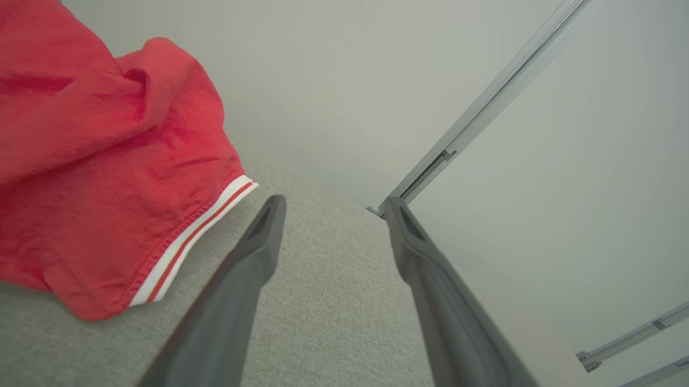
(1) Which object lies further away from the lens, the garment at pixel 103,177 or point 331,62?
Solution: point 331,62
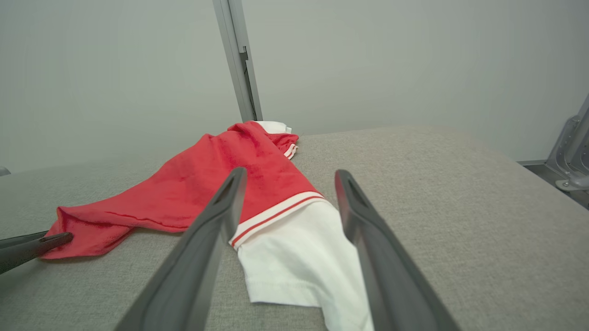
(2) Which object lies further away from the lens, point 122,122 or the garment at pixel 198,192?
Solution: point 122,122
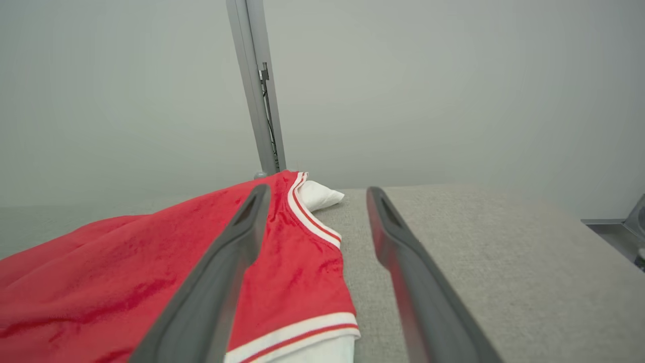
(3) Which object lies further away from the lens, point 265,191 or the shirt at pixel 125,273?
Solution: shirt at pixel 125,273
